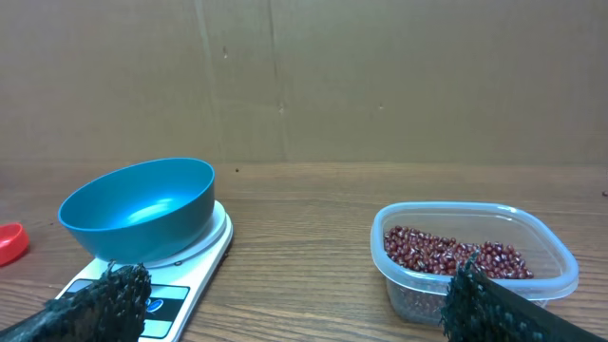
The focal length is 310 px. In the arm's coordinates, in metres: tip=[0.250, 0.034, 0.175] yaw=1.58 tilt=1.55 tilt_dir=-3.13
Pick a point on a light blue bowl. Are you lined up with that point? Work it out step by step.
Light blue bowl: at (163, 218)
Spot straight below the gripper: below the image
Gap right in the image ≈ -0.144 m
Gap up in the image ≈ 0.181 m
Image right, in the arm's axes = (cos(yaw), sin(yaw)) = (cos(1.58), sin(1.58)) = (-0.009, 1.000)
Image up, in the arm's axes = (-sin(yaw), cos(yaw)) = (-1.000, -0.009)
Move = gap right * image right + gap up * image up = -0.144 * (-0.009, 1.000) + 0.181 * (-1.000, -0.009) = (-0.180, -0.146) m
New position = tip + move = (0.250, 0.034) + (-0.180, -0.146) = (0.070, -0.112) m
Distance to move = sqrt((-0.180)^2 + (-0.146)^2) = 0.232 m
Lined up (within 0.02 m)? 0.232 >= 0.02, so no
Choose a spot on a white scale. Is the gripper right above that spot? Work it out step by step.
White scale: at (182, 274)
Spot straight below the gripper: below the image
Gap right in the image ≈ -0.144 m
Gap up in the image ≈ 0.183 m
Image right, in the arm's axes = (cos(yaw), sin(yaw)) = (cos(1.58), sin(1.58)) = (-0.009, 1.000)
Image up, in the arm's axes = (-sin(yaw), cos(yaw)) = (-1.000, -0.009)
Move = gap right * image right + gap up * image up = -0.144 * (-0.009, 1.000) + 0.183 * (-1.000, -0.009) = (-0.182, -0.146) m
New position = tip + move = (0.250, 0.034) + (-0.182, -0.146) = (0.068, -0.112) m
Distance to move = sqrt((-0.182)^2 + (-0.146)^2) = 0.233 m
Lined up (within 0.02 m)? 0.233 >= 0.02, so no
